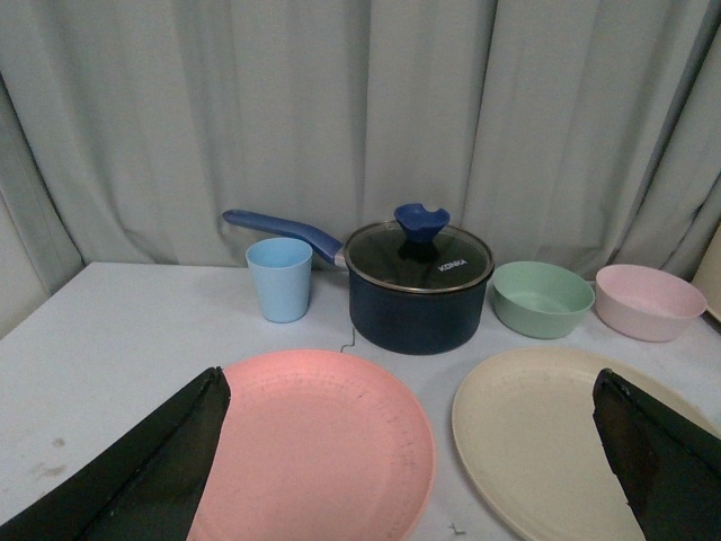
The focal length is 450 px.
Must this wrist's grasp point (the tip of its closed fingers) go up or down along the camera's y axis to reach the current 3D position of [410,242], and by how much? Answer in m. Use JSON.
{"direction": "up", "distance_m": 0.061}

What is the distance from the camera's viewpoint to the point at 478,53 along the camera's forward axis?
0.471m

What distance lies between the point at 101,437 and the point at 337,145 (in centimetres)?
38.6

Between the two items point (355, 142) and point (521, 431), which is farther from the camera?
point (355, 142)

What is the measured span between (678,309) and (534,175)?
253 millimetres

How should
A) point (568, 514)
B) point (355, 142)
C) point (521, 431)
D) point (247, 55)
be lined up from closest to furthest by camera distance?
point (568, 514) < point (521, 431) < point (247, 55) < point (355, 142)

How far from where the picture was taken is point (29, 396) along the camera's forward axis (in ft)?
1.452

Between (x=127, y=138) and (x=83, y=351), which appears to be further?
(x=127, y=138)

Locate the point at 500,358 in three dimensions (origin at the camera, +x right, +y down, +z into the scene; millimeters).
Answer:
(141, 83, 453)

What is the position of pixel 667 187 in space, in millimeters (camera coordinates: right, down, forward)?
(378, -110, 549)

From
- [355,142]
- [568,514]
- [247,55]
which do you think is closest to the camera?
[568,514]

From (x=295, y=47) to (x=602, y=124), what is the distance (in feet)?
1.174

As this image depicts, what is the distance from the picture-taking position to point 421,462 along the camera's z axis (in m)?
0.354

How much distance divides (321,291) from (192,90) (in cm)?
28.6

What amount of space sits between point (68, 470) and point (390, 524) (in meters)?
0.271

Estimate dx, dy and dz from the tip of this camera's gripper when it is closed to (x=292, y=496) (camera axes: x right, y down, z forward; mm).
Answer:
(-62, 151, 249)

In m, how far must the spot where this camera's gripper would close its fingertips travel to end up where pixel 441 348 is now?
0.410

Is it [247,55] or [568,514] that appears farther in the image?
[247,55]

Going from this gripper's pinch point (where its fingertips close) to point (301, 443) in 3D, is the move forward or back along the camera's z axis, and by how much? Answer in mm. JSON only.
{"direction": "forward", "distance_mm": 292}

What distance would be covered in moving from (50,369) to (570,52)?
64.2 cm

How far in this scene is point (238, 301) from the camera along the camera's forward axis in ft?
1.915

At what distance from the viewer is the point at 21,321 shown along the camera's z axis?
1.806 feet

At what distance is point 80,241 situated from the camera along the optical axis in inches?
24.79

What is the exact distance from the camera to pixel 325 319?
556mm

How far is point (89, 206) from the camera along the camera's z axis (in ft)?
1.933

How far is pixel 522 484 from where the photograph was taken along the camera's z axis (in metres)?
0.356

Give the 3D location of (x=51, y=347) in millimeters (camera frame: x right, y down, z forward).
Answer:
(-350, 80, 504)
